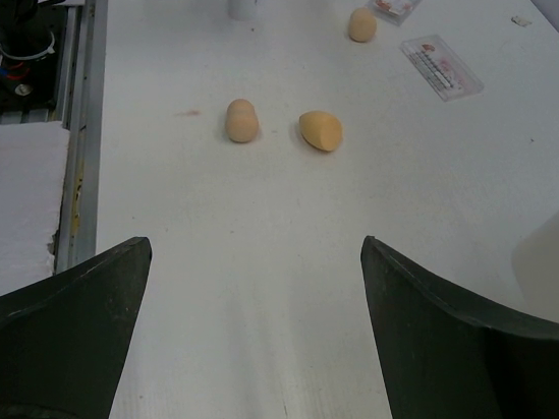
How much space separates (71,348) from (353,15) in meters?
0.593

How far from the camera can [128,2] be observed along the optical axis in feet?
1.945

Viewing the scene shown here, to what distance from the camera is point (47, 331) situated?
0.271 feet

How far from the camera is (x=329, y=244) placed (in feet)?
1.347

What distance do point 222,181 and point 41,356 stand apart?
0.365 metres

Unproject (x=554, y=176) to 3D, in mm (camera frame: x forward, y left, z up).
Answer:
(483, -333, 40)

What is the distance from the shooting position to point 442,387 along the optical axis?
0.083m

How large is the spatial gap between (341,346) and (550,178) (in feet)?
1.108

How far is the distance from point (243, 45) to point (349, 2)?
206 mm

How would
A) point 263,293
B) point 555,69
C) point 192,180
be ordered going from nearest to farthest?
point 263,293, point 192,180, point 555,69

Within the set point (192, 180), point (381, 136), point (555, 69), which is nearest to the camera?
point (192, 180)

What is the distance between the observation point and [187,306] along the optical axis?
36.6 cm

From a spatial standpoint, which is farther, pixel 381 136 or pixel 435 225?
pixel 381 136

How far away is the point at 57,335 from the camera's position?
0.086 metres

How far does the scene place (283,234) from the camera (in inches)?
16.24

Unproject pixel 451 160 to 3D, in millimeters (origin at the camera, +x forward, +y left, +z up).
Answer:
(483, -208, 60)

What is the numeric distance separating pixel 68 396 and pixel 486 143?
52.8 centimetres

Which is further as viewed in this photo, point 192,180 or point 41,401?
point 192,180

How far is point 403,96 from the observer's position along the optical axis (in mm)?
534

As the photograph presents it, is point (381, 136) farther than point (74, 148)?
Yes

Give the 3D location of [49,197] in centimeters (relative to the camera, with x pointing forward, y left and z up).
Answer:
(40.9, 24.0, 1.2)

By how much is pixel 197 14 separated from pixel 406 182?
398mm

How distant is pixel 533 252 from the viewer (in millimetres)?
233
